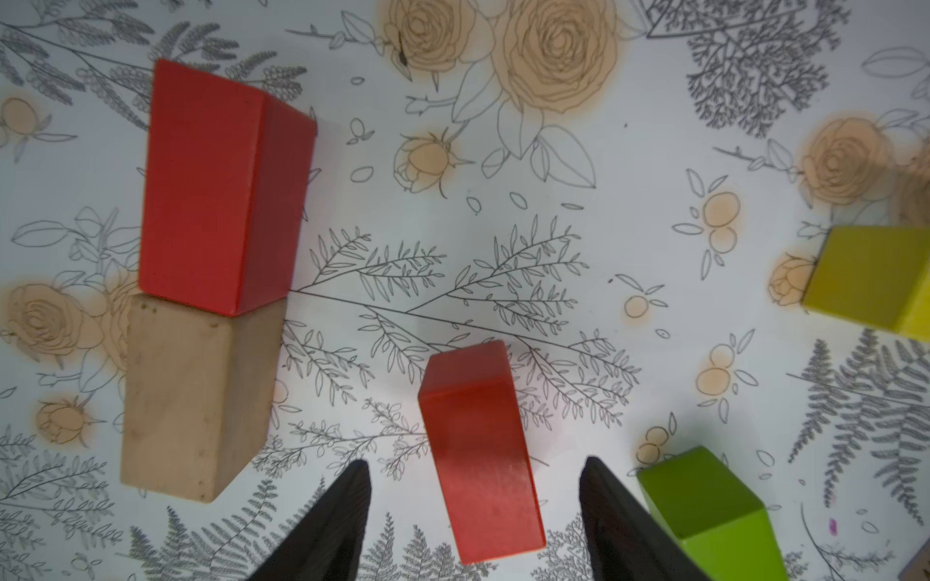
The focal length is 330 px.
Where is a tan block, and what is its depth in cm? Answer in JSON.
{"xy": [201, 370], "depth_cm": 9.5}
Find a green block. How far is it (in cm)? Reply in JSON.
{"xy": [705, 507], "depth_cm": 11.2}
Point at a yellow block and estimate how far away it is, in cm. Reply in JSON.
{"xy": [854, 285], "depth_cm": 10.5}
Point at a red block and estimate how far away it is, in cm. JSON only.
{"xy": [230, 142], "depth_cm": 8.4}
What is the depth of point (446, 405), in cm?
9.9
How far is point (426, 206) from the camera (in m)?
0.12
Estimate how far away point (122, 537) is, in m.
0.14
